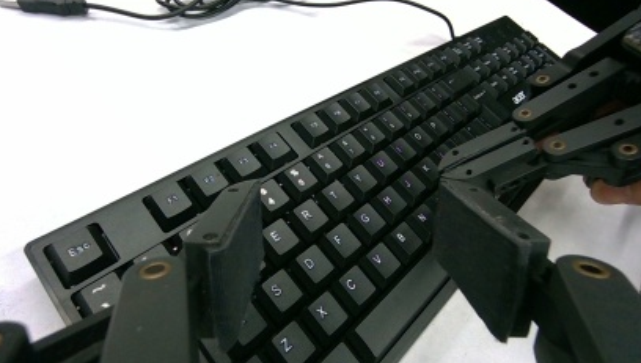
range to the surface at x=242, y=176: 0.163 metres.
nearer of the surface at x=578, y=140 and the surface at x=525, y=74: The surface at x=578, y=140.
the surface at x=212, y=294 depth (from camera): 0.071 metres.
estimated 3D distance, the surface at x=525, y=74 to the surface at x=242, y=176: 0.269 metres.
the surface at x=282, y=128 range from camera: 0.190 metres.
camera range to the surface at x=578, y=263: 0.066 metres.
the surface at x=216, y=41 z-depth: 0.242 metres.
